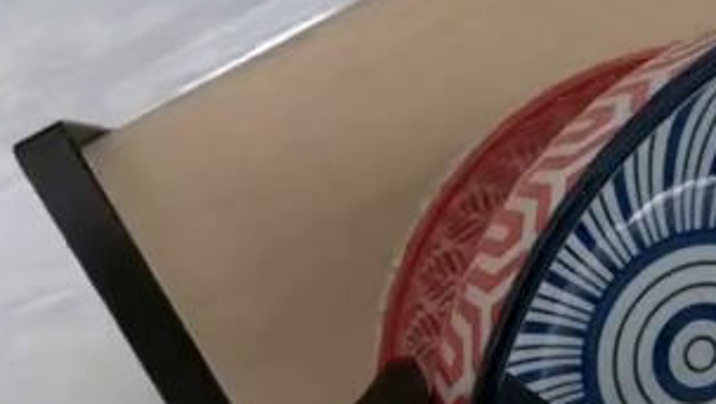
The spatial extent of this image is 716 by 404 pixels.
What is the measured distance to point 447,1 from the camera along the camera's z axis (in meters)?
0.184

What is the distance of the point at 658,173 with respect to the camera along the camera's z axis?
0.121 m

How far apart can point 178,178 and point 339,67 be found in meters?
0.045

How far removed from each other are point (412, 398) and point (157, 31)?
26.6 centimetres

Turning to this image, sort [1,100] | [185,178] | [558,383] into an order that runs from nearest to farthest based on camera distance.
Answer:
[558,383]
[185,178]
[1,100]

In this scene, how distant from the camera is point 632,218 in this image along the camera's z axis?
12.3 cm

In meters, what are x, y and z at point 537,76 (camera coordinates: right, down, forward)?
(0.043, -0.030, 0.187)

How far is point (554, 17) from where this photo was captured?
186mm

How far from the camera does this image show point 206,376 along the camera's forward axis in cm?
15.4

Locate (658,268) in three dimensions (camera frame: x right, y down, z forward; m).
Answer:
(0.050, 0.011, 0.126)

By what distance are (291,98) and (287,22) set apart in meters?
0.154

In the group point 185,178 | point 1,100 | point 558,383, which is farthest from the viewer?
point 1,100

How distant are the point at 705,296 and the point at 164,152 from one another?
0.118 metres

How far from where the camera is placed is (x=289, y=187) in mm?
182

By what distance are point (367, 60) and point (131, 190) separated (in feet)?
0.205

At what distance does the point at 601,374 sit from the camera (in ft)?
0.418

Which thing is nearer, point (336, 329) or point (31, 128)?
point (336, 329)

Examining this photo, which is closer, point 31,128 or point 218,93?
point 218,93

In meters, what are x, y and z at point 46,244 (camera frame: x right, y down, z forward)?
(-0.132, 0.018, 0.326)

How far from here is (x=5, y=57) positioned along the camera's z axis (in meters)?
0.319

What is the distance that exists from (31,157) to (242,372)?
0.228 ft

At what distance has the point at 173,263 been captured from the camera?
0.179 meters

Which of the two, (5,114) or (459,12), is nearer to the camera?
(459,12)
